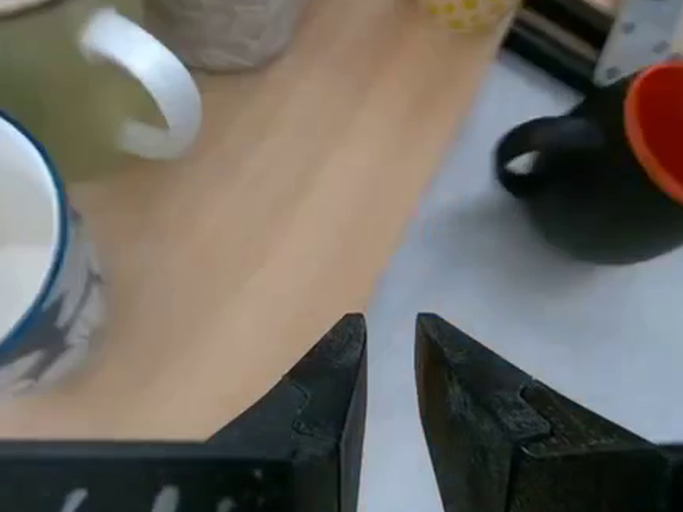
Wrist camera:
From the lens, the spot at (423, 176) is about 284 millimeters away.
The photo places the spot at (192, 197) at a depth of 249 millimeters.
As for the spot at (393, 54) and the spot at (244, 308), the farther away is the spot at (393, 54).
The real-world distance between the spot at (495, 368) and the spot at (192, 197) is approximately 200 millimeters.
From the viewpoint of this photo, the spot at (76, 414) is 211 millimeters away.
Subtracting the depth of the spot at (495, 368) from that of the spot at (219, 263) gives 163 millimeters.
